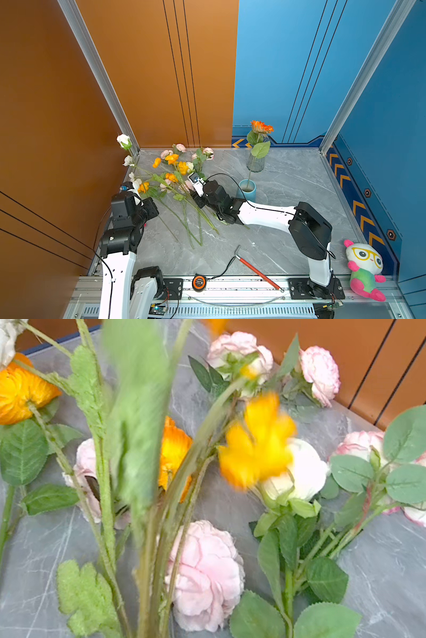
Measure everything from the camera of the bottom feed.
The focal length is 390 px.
Q: Could you tell me whether the flowers at (205, 572) would fit into a gap 0.076 m wide? (yes/no)
A: yes
Q: From this vantage point, how far off is the flowers at (205, 572) in m?
A: 0.27
